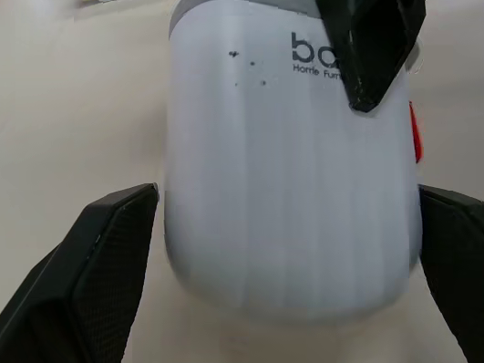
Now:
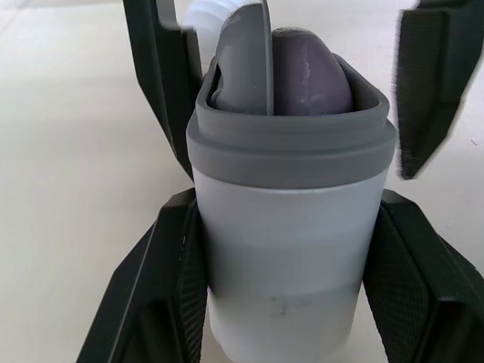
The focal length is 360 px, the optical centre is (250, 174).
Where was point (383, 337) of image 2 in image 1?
on the gripper
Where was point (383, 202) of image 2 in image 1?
on the gripper
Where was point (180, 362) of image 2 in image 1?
on the gripper
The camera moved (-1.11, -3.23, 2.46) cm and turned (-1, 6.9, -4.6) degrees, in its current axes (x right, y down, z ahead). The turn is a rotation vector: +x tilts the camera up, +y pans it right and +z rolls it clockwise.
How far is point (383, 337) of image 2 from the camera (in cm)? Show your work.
Same point in image 1: it moves with the camera, so can't triangulate
Depth ~ 7.8 cm
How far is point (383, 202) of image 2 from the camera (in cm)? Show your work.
Same point in image 1: it moves with the camera, so can't triangulate
Depth ~ 8.0 cm
